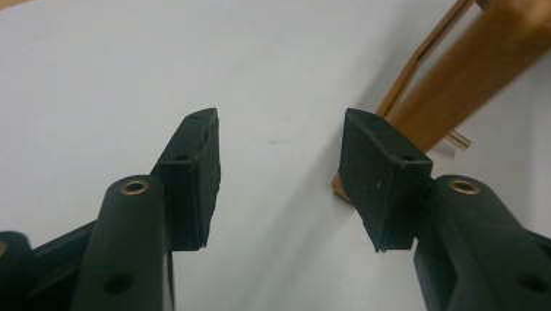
point-to-point distance pixel (164, 170)–the bar @ (480, 62) (centimetres) = 10.7
pixel (54, 41)/pixel (164, 170) farther from lens = pixel (54, 41)
the bar @ (480, 62) or pixel (225, 202) in front = bar @ (480, 62)
true distance pixel (176, 135) to pixel (249, 95) (centimetres) = 14.9
